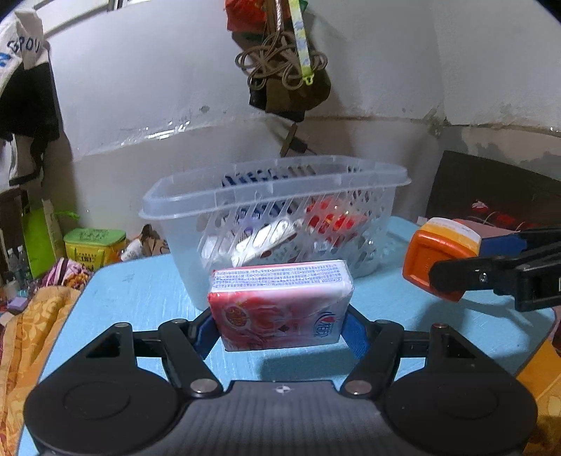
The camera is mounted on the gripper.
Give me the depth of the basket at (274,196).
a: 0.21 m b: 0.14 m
a
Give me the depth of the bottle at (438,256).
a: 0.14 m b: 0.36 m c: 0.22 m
a
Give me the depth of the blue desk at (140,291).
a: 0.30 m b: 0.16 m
a
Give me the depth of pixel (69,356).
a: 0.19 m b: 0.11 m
a
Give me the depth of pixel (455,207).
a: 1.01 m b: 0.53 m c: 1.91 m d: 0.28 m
a
